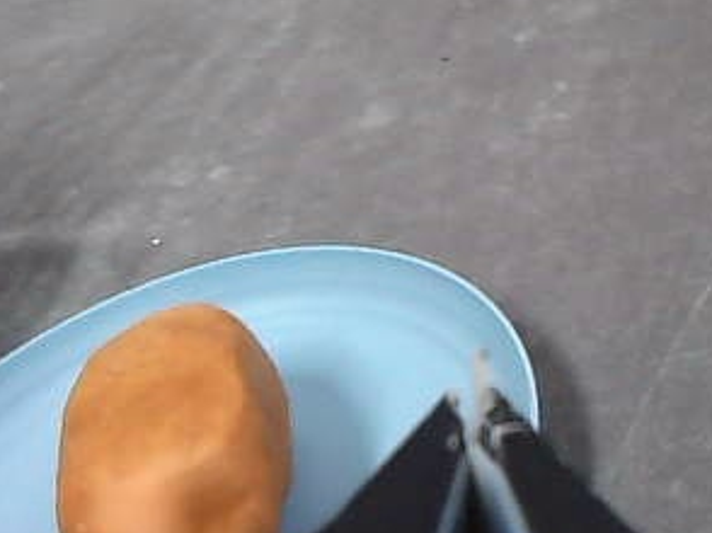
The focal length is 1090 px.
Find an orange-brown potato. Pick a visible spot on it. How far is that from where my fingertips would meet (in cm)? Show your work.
Where the fingertips would meet: at (473, 420), depth ≈ 13.4 cm
Orange-brown potato: at (173, 461), depth ≈ 24.9 cm
Ahead = object depth − fingertip depth = 24.9 − 13.4 = 11.5 cm
Right of the fingertips ≈ -6.8 cm
Down from the fingertips ≈ 3.1 cm
Straight-line distance = √(ahead² + right² + down²) = √(11.5² + (-6.8)² + 3.1²) = 13.7 cm
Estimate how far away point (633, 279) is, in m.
0.35
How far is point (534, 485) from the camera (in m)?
0.10
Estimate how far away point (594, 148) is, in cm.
42.2
